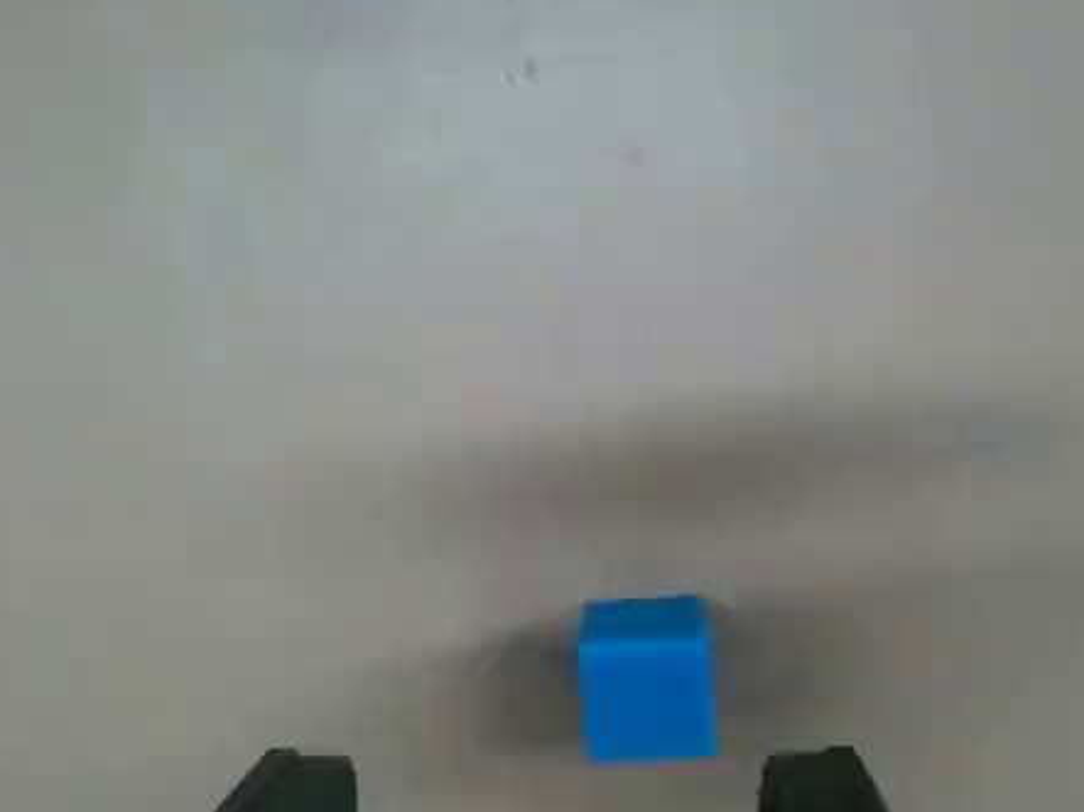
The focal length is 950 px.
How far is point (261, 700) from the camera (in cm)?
29.0
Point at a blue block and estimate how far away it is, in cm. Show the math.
Pixel: (648, 688)
Endpoints: (641, 600), (651, 759)
Apparent span = sqrt((651 - 641)^2 + (759 - 600)^2) = 159 px
Physical span: about 4.5 cm
Depth = focal length * physical span / apparent span = 950 * 4.5 / 159 = 26.9 cm
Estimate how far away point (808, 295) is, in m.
0.266
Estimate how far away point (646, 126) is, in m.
0.258
